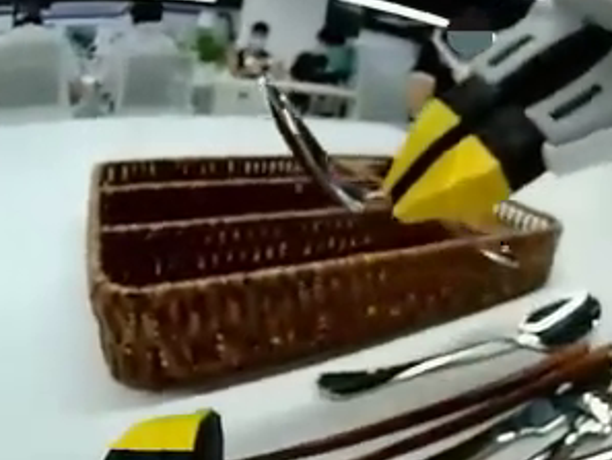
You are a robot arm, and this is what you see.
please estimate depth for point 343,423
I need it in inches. 7.2 inches.
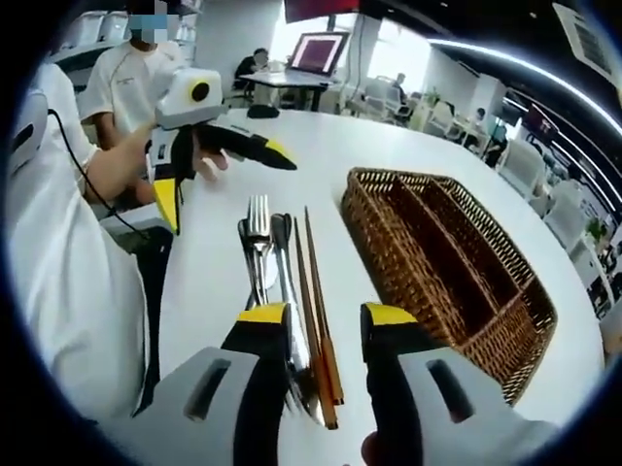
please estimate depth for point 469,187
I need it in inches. 19.1 inches.
